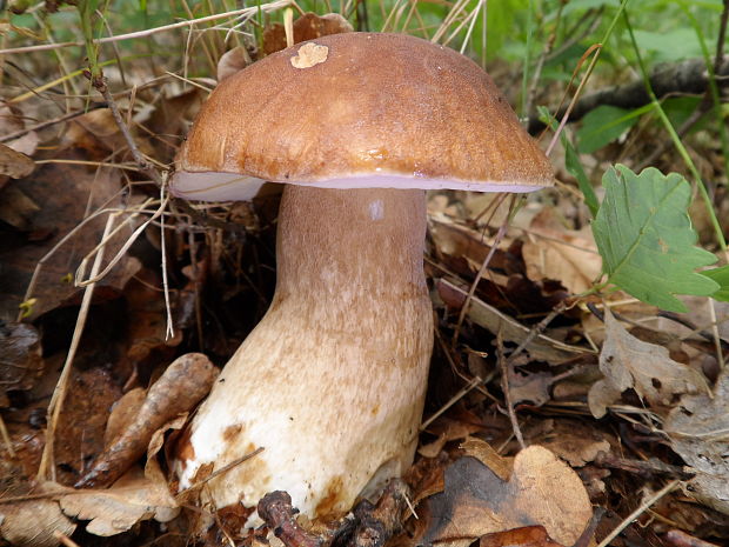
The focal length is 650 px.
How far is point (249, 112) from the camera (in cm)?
18.1
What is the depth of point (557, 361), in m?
0.246
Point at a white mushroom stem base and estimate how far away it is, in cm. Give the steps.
Location: (326, 358)
Opposite edges: (253, 506), (392, 191)
Size in pixels = sqrt((392 - 253)^2 + (506 - 191)^2) = 344 px
Physical size ≈ 11.4 cm
Depth = focal length * physical size / size in pixels = 650 * 11.4 / 344 = 21.5 cm
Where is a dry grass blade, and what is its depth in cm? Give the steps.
Location: (68, 365)
Opposite edges: (40, 478), (111, 214)
Size in pixels = sqrt((111 - 40)^2 + (478 - 214)^2) = 273 px
Physical size ≈ 8.4 cm
Depth = focal length * physical size / size in pixels = 650 * 8.4 / 273 = 20.0 cm
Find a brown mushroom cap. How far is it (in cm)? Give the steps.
Location: (359, 121)
Opposite edges: (193, 128), (517, 121)
Size in pixels = sqrt((517 - 193)^2 + (128 - 121)^2) = 324 px
Physical size ≈ 8.9 cm
Depth = focal length * physical size / size in pixels = 650 * 8.9 / 324 = 17.9 cm
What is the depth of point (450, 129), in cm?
17.4
